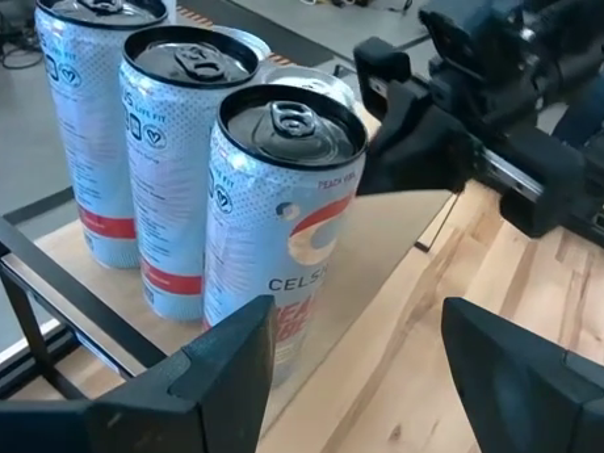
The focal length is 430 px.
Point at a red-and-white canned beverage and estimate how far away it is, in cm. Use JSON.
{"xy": [289, 137], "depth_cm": 14.8}
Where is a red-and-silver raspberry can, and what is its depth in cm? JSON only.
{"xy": [86, 26], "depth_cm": 17.4}
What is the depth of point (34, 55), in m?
2.321
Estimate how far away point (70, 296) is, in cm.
22.2
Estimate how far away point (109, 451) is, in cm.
3.8
